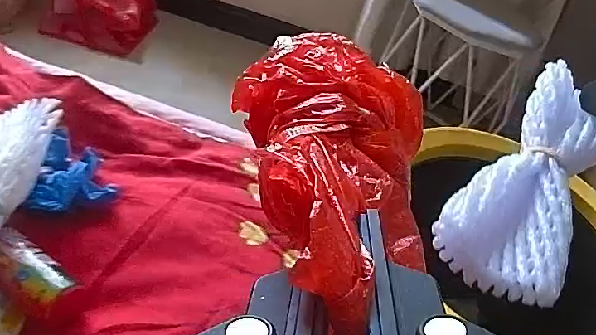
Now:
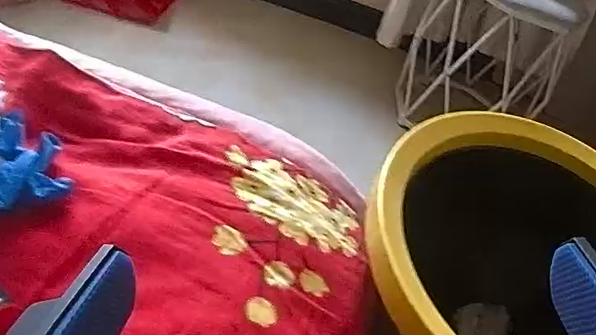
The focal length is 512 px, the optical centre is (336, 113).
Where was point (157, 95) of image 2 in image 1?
[172, 117]
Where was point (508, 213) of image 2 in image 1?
hidden
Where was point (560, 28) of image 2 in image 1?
[516, 53]
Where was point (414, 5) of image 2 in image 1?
[378, 35]
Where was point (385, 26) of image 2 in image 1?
hidden
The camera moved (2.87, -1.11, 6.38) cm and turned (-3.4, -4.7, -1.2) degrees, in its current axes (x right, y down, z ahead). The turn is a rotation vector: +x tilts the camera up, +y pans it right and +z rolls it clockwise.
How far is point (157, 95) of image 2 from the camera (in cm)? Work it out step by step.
In image 1: (172, 117)
Lens distortion: too large to triangulate
Depth ≈ 35.7 cm
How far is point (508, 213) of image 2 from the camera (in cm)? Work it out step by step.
In image 1: hidden, so can't triangulate
Depth ≈ 43.2 cm
